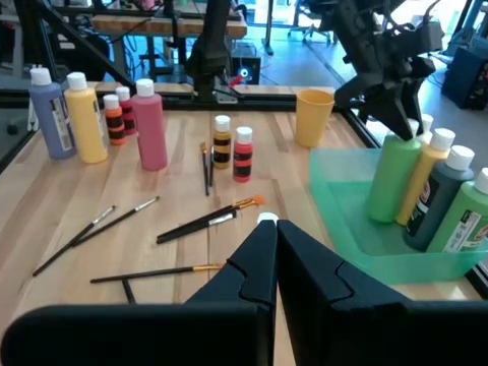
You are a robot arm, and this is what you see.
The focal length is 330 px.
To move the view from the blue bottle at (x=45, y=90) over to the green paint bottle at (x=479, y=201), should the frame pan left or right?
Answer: Right
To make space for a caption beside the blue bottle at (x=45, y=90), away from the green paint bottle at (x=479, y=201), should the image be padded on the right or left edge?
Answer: Left
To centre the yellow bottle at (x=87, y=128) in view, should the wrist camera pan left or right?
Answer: Left
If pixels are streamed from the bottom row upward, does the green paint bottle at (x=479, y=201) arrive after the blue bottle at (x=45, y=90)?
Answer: No
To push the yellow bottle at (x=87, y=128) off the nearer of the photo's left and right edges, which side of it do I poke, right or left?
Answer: Right
